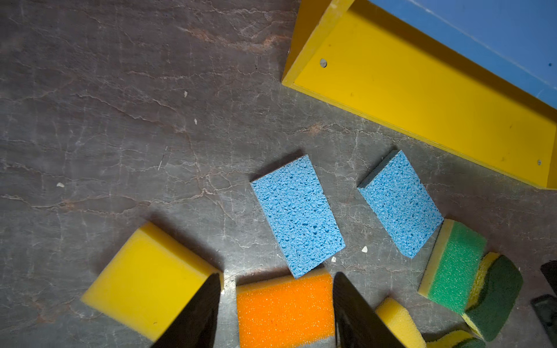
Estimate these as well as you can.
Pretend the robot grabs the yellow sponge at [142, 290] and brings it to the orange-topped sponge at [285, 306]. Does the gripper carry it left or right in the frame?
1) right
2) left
1) right

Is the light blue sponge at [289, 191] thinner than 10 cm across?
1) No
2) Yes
2) Yes

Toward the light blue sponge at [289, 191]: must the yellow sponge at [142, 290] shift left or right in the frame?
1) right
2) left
1) right

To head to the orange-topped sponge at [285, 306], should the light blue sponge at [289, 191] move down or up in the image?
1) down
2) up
1) down

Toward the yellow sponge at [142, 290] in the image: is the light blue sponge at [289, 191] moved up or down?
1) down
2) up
1) down

